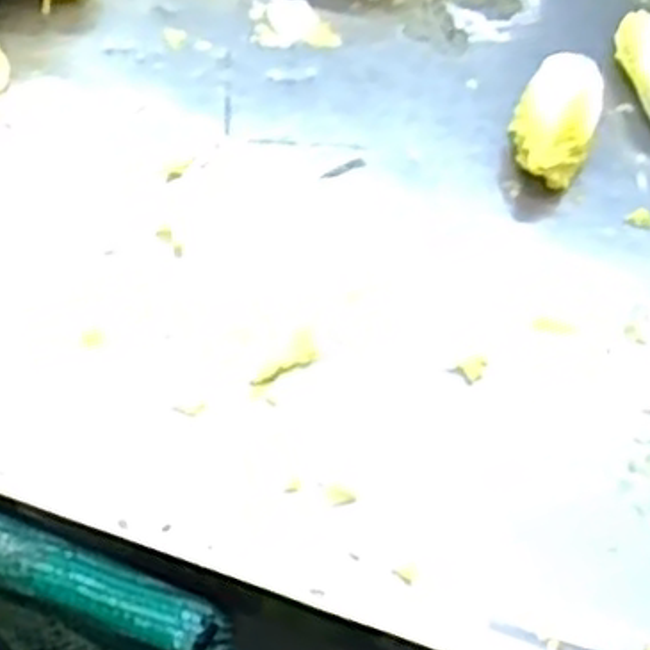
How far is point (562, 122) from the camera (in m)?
0.757
